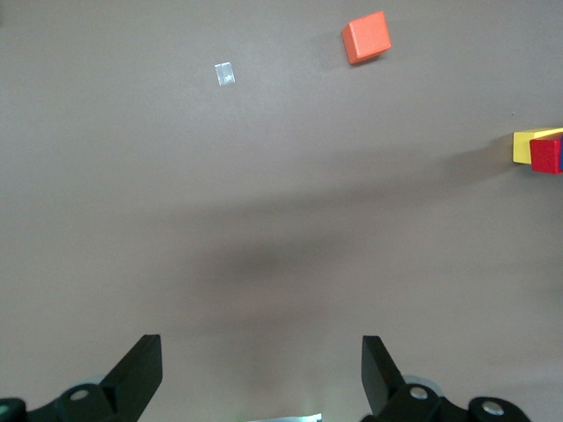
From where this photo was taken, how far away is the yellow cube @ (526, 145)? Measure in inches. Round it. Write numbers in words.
Twenty-one inches.

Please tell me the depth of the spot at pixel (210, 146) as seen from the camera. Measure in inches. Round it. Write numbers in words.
Twenty-one inches.

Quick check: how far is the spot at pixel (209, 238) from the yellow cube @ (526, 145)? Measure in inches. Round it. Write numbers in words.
Twenty-one inches.

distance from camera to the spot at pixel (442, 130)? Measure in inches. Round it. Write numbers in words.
Twenty-two inches.

